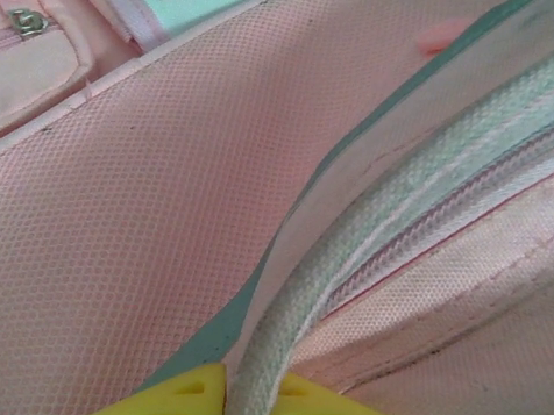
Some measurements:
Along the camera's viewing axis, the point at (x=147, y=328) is 12.5 centimeters out.
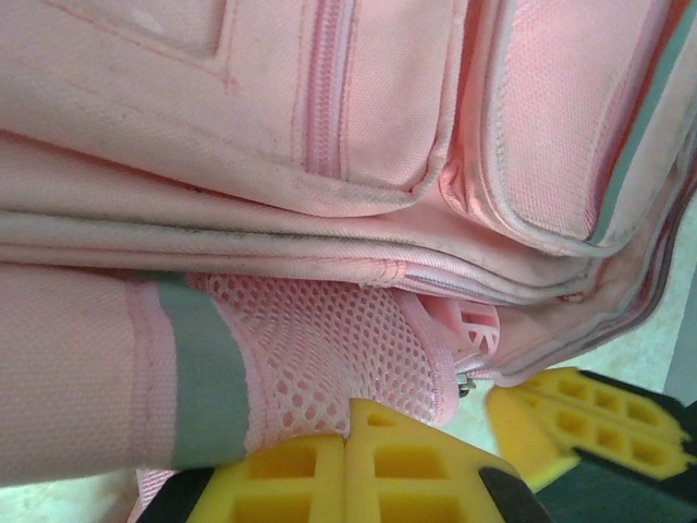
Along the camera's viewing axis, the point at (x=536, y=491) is 14.9 centimeters out.
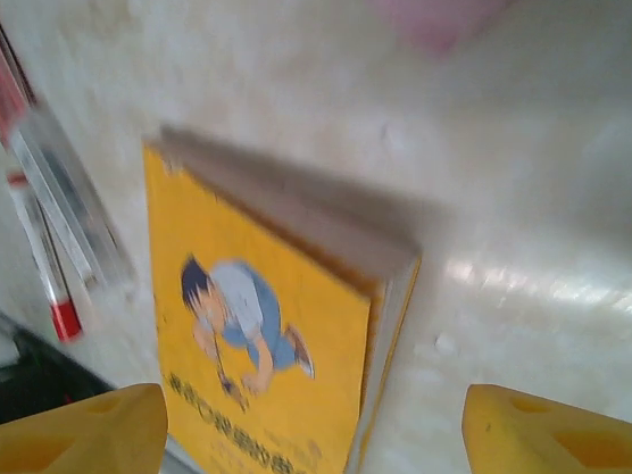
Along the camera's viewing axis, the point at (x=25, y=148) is 28.3 centimeters out.
